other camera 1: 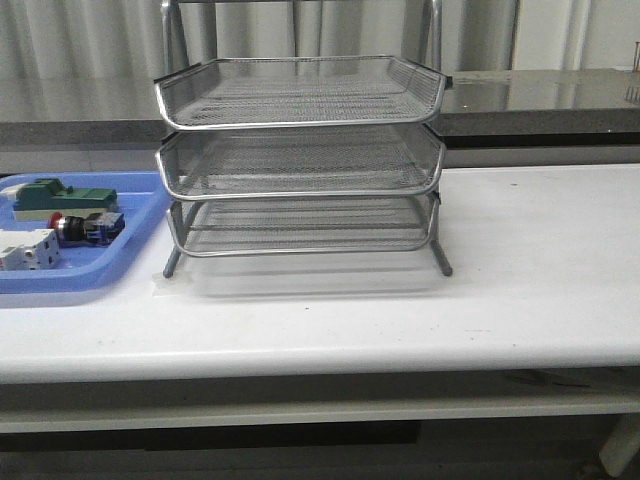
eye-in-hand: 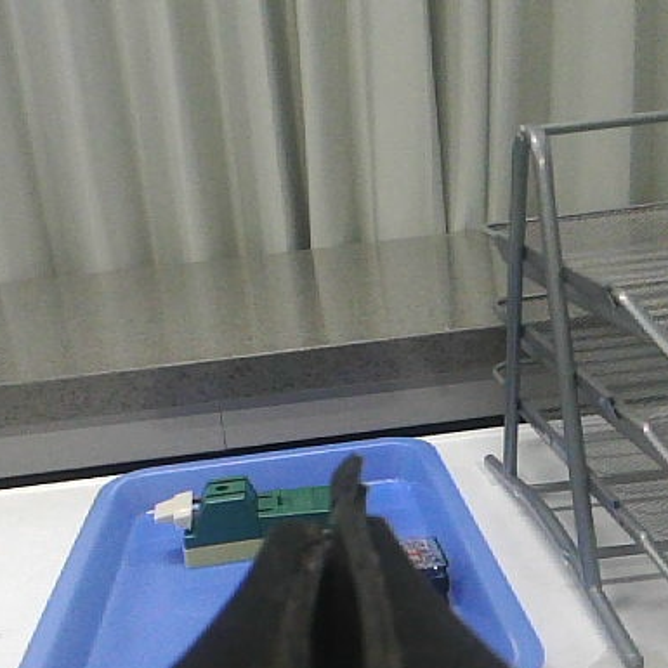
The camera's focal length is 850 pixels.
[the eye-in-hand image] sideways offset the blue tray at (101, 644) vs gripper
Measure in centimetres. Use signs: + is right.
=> -12.2
